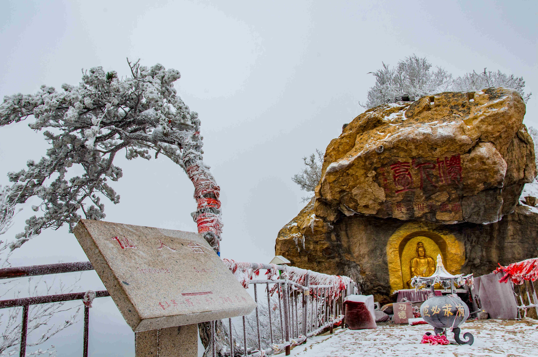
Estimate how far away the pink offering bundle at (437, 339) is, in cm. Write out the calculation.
Opposite edges: (421, 339), (450, 343)
Physical size ≈ 34.9 cm
Apparent size = √((450 - 421)² + (343 - 339)²) = 29 px
Focal length ≈ 310 px
Depth = focal length × physical size / apparent size = 310 × 34.9 / 29 = 373.1 cm
